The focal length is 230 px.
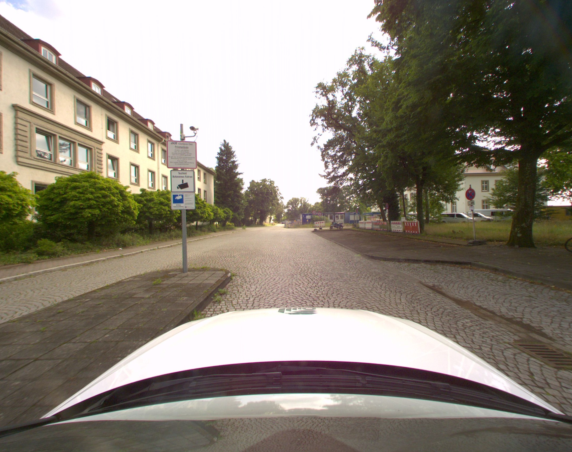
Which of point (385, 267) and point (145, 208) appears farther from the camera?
point (145, 208)

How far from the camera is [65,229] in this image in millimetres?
14094

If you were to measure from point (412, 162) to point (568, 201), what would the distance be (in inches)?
1145

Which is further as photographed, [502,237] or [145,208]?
[145,208]

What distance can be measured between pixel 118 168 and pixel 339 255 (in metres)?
22.8

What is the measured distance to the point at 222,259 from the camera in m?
9.28

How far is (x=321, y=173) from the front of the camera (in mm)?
39014

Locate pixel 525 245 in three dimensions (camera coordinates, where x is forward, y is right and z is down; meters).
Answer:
(9.24, 9.89, 0.79)

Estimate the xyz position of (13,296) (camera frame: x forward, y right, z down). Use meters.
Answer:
(5.43, -6.05, 1.54)

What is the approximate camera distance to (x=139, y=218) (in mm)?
18506

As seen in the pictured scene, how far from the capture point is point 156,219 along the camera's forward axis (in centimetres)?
1949

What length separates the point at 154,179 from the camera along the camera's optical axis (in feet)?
92.7

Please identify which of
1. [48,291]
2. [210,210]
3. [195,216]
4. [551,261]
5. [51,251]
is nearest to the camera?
[48,291]

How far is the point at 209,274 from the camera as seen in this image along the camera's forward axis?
5964mm

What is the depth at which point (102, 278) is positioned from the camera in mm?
6988

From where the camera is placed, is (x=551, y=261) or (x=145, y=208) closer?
(x=551, y=261)

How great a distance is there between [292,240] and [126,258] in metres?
10.6

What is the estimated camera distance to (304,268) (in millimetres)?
7496

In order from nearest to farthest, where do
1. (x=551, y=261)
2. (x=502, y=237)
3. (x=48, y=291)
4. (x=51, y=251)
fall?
1. (x=48, y=291)
2. (x=551, y=261)
3. (x=51, y=251)
4. (x=502, y=237)

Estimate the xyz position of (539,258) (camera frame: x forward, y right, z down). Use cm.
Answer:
(698, 791, 101)

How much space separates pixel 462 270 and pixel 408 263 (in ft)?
5.58

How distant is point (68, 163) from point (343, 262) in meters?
21.6

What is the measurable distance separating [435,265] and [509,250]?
3763 mm
